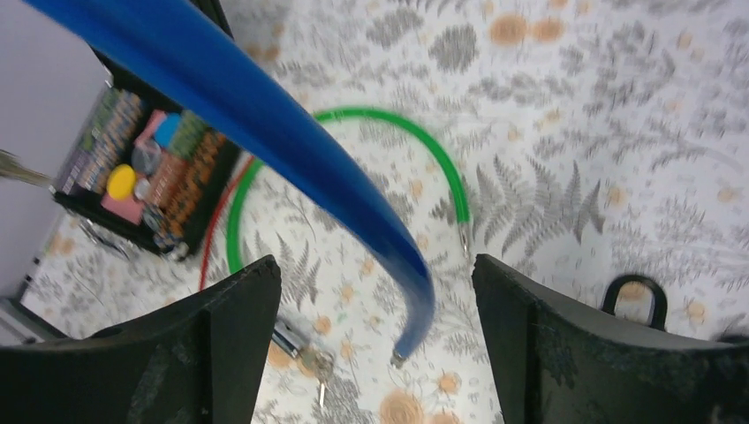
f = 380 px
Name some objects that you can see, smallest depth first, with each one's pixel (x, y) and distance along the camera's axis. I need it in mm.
black ring handle: [660, 306]; 297 mm
metal connector: [464, 228]; 372 mm
black storage box: [105, 228]; 511 mm
blue plastic cap: [167, 129]; 531 mm
yellow round cap: [122, 180]; 536 mm

